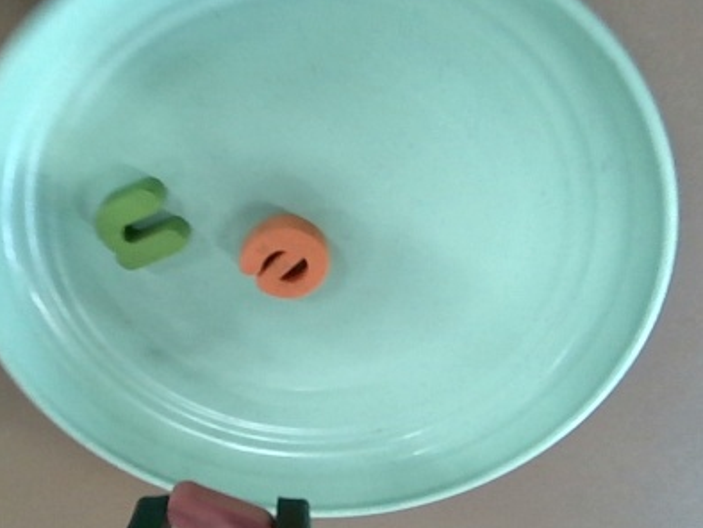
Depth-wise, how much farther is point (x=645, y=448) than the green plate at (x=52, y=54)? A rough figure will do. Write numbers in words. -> Four inches.
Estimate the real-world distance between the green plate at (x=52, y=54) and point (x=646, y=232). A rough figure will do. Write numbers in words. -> Six inches.
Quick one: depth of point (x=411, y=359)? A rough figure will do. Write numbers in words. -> Nine inches.
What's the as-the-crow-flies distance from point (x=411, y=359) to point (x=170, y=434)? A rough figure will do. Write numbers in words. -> Four inches.
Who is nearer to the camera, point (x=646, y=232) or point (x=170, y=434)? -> Point (x=646, y=232).
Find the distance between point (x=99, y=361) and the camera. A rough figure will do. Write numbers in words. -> Nine inches.
